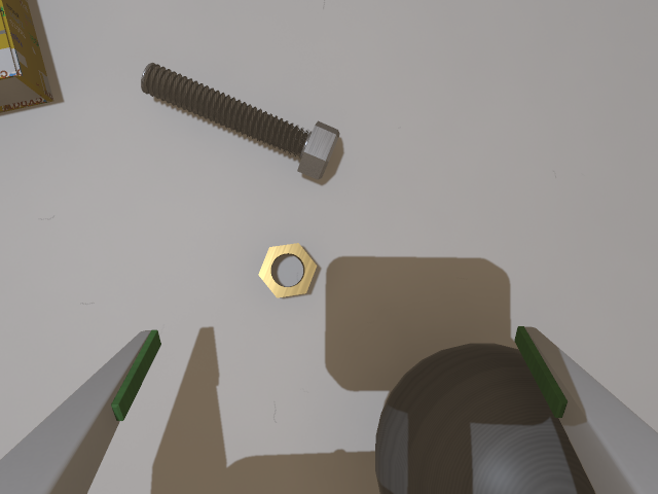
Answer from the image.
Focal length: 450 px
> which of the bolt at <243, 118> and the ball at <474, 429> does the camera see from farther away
The bolt.
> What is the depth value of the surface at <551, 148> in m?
0.195 metres.
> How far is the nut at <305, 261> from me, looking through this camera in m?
0.169 metres.
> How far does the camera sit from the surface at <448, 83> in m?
0.191 metres.
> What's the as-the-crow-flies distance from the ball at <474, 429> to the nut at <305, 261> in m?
0.082 metres.
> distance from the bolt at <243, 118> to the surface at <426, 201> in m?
0.081 metres.
